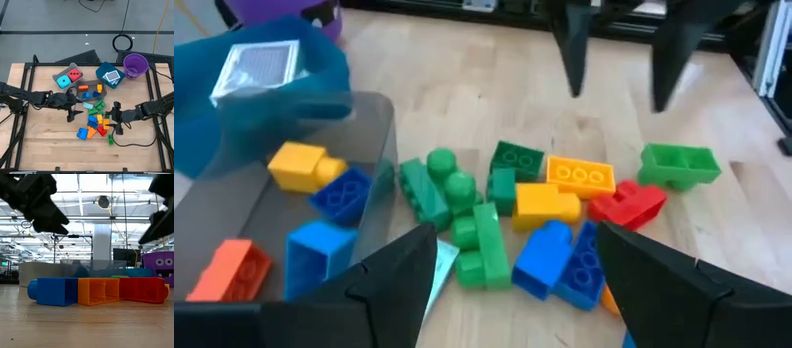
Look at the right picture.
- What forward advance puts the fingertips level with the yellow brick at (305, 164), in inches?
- 6.4 inches
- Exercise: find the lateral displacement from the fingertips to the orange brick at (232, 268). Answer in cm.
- 18.3 centimetres to the left
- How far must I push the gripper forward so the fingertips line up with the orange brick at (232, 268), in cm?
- 8.0 centimetres
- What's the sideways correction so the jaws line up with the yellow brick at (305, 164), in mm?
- 168 millimetres to the left
